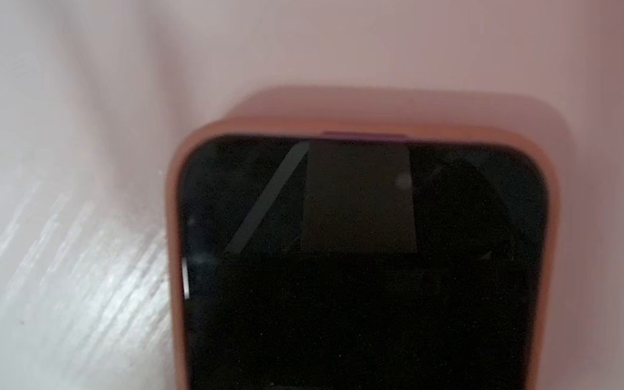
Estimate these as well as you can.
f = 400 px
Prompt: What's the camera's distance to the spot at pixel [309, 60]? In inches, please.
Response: About 3.2 in.

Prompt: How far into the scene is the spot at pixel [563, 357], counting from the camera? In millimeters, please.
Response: About 87 mm.

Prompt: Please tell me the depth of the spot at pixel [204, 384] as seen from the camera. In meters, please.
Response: About 0.083 m.

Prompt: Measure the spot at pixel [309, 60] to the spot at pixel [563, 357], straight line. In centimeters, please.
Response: About 8.5 cm.

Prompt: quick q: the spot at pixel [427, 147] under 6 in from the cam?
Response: Yes.

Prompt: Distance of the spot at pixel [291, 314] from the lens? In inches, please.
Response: About 3.1 in.

